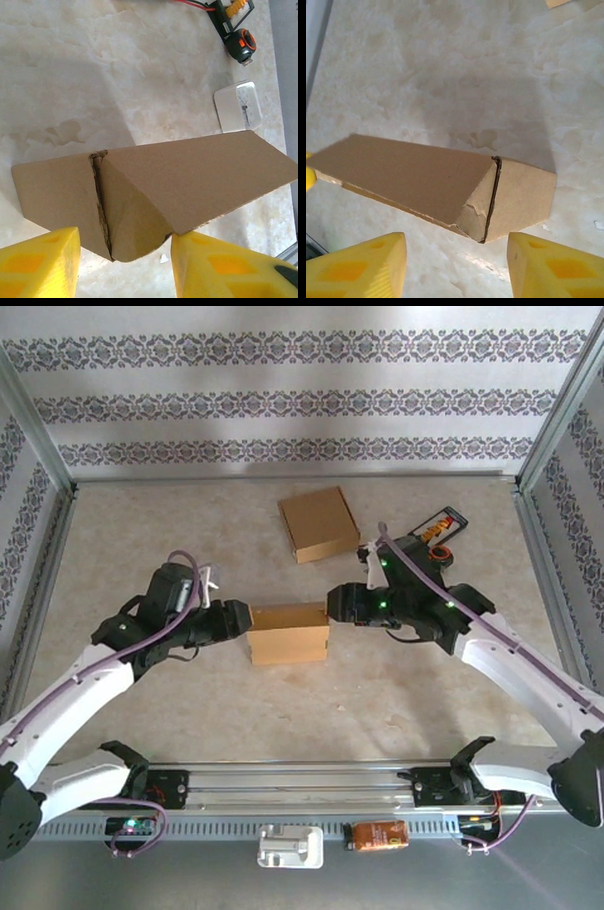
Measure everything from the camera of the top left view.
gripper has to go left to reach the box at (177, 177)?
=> no
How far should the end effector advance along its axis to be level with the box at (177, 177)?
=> about 0.032 m
